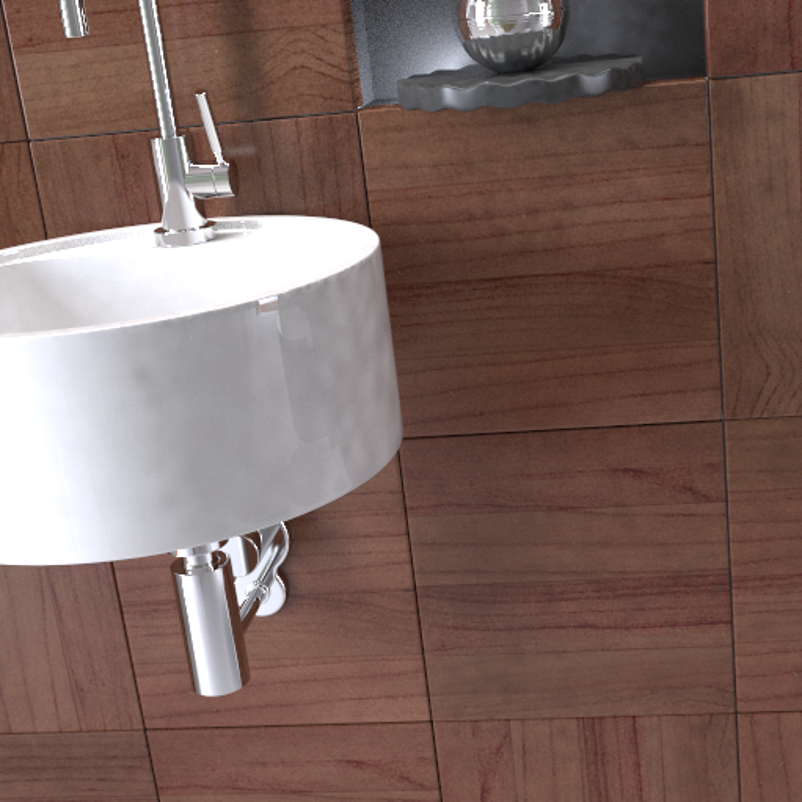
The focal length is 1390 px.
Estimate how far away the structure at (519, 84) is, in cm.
124.3
